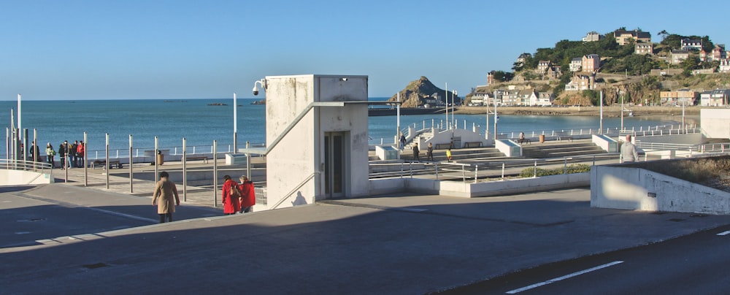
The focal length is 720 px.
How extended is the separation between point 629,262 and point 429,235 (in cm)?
340

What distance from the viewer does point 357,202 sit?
16453 millimetres

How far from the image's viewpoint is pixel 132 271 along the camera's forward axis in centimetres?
967

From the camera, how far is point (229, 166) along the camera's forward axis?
106ft

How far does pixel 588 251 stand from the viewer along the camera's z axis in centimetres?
1078

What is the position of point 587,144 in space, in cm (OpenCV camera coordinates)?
(1345, -15, 4375)

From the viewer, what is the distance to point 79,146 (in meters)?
34.6

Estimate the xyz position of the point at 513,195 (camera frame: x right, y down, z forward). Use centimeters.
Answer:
(382, 123, 1859)

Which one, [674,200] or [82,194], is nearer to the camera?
[674,200]

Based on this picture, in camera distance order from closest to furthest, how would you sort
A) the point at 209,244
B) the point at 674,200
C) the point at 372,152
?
1. the point at 209,244
2. the point at 674,200
3. the point at 372,152

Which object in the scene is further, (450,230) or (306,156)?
(306,156)

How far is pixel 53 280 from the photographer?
916 centimetres

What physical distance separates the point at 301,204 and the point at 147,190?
9.04m

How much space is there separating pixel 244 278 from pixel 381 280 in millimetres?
1753

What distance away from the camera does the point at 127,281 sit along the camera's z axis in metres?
9.09

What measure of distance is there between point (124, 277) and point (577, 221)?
8.34 metres

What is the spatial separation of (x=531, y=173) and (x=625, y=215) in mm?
7121

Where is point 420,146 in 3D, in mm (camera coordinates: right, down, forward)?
(3102, -62, 40688)

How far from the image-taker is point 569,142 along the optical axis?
4603 centimetres

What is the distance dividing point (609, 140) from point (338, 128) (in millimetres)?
30740

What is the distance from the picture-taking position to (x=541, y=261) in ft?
33.2

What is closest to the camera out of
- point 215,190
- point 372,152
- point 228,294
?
point 228,294

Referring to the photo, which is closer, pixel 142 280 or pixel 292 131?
pixel 142 280
